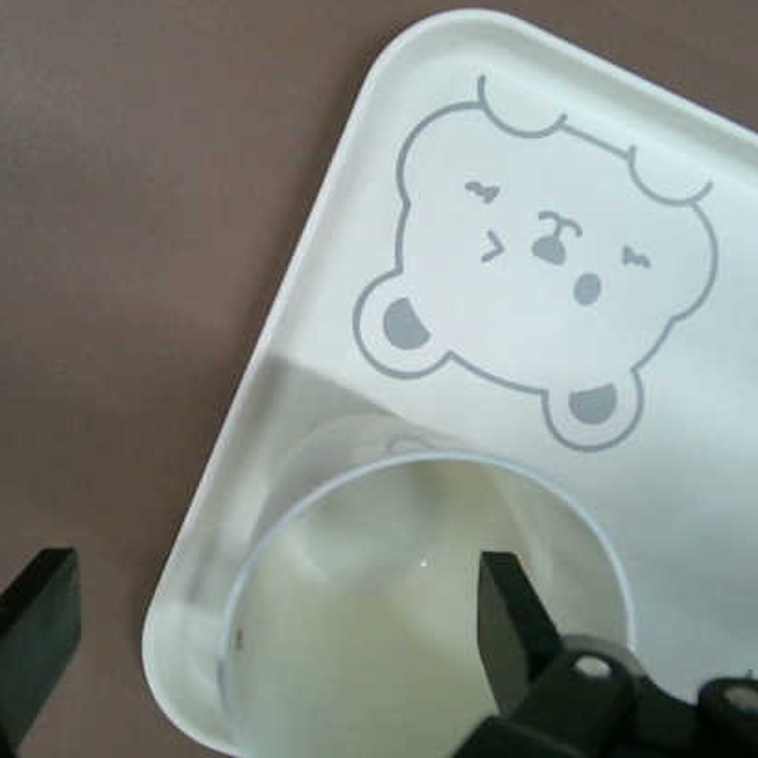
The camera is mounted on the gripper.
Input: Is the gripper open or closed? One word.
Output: Open
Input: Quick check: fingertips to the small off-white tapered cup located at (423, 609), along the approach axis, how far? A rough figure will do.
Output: 3 centimeters.
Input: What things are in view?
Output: A whitish translucent cup, a white tray with a grey bear drawing, a brown surface and black gripper fingers.
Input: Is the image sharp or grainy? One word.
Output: Grainy
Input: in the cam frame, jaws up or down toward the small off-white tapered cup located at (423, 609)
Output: Down.
